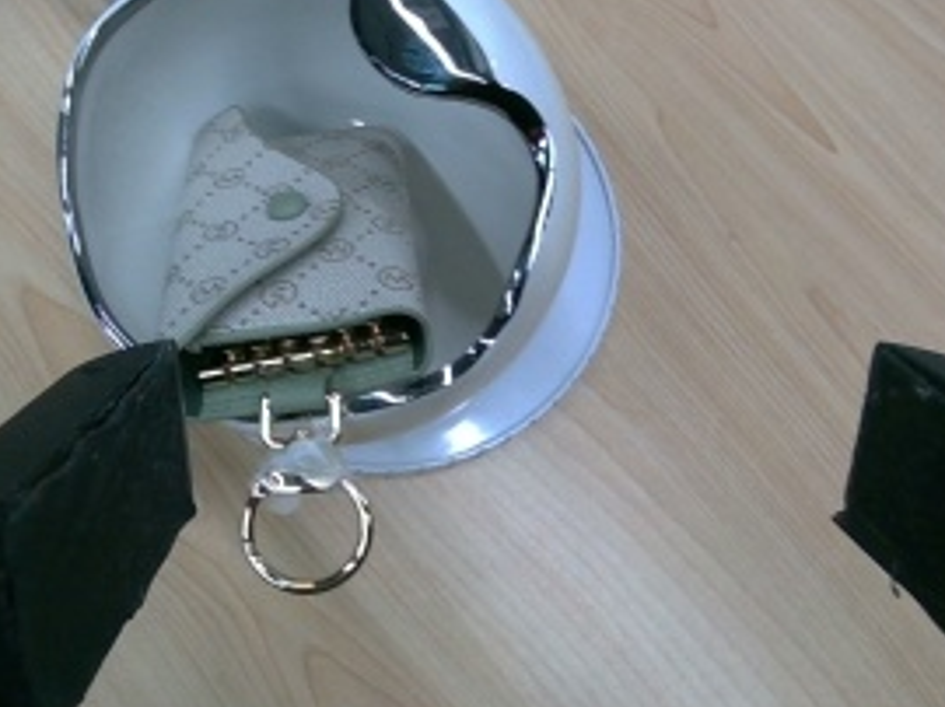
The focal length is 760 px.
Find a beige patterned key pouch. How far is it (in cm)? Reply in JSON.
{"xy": [295, 306], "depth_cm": 17.1}
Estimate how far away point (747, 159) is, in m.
0.30
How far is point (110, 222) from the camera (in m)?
0.20
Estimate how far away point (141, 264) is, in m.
0.20
